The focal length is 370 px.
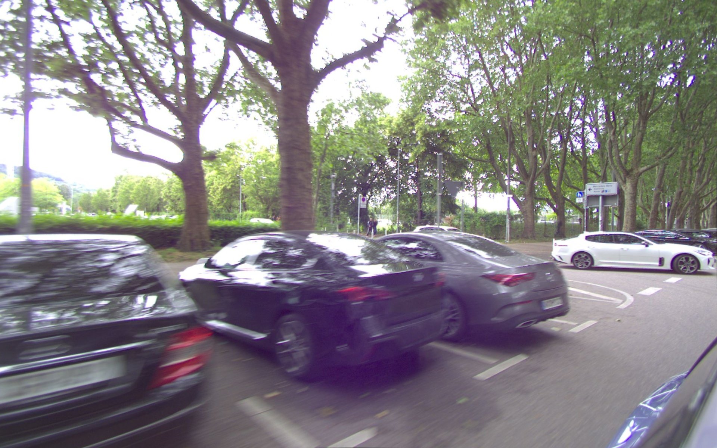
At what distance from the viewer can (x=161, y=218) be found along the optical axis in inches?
610

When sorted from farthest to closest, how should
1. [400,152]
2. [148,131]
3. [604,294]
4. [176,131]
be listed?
1. [400,152]
2. [176,131]
3. [148,131]
4. [604,294]

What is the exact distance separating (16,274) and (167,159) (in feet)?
40.8

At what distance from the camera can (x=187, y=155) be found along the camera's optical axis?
13.3m

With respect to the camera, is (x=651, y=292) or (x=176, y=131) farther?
(x=176, y=131)

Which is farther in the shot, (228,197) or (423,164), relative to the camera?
(228,197)

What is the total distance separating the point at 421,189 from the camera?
39.2m

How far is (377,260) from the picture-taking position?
3.91 m

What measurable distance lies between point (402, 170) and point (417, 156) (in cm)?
555

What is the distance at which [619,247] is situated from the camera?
1319 centimetres

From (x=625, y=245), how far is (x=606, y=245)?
0.57 metres

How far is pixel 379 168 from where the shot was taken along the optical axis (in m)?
35.5

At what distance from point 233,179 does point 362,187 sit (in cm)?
3250

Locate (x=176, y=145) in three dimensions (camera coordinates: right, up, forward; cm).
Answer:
(-631, 254, 1321)

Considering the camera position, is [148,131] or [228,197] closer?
[148,131]

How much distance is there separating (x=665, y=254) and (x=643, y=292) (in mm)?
5814

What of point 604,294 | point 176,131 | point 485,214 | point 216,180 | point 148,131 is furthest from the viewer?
point 216,180

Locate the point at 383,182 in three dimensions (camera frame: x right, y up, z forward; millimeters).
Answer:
(3005, 3640, 37569)

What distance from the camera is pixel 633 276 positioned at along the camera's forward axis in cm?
1112

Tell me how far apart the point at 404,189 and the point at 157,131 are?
79.7 feet

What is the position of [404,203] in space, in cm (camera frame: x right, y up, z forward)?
(571, 171, 4114)

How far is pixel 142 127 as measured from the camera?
12.6 metres

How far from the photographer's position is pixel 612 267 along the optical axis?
13.8 m
